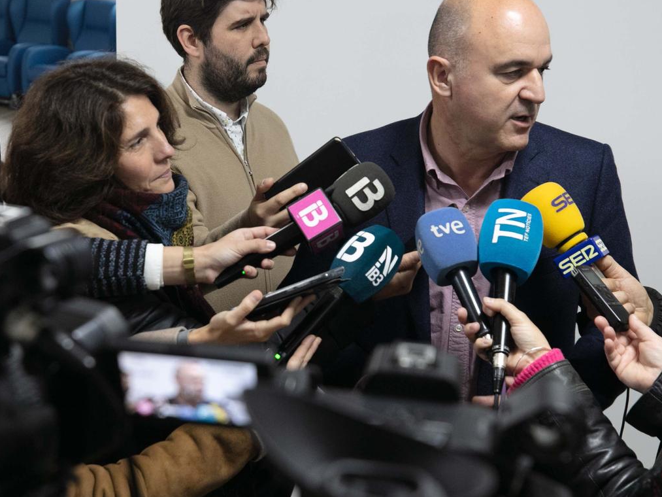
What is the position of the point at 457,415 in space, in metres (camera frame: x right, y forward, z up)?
(0.08, 0.62, -0.11)

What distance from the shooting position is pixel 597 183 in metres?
2.02

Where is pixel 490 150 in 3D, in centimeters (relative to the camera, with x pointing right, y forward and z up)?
(31, 196, 19)

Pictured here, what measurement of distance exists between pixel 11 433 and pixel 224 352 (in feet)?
0.49

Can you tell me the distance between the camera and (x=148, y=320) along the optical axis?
1594 mm

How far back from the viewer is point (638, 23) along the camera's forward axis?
2601 millimetres

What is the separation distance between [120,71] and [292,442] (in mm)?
1303

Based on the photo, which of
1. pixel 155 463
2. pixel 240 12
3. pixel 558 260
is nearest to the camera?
pixel 155 463

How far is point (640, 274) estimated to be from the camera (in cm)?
277

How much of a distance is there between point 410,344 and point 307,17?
217cm

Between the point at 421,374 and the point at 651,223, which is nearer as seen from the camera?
the point at 421,374

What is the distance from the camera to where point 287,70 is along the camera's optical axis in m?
2.81

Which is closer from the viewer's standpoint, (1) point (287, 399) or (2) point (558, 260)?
(1) point (287, 399)

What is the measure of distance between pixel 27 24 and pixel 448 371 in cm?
1058

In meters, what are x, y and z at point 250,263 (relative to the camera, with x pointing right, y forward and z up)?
(-0.14, 1.70, -0.03)

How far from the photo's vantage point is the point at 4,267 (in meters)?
0.66

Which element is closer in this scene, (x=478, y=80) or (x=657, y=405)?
(x=657, y=405)

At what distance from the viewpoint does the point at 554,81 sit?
8.74 feet

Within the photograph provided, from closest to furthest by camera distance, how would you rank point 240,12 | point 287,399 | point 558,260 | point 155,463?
point 287,399 → point 155,463 → point 558,260 → point 240,12

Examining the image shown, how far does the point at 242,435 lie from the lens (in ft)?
4.91

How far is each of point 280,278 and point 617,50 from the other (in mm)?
1080

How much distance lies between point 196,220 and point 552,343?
29.8 inches

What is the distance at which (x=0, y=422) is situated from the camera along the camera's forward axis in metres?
0.61
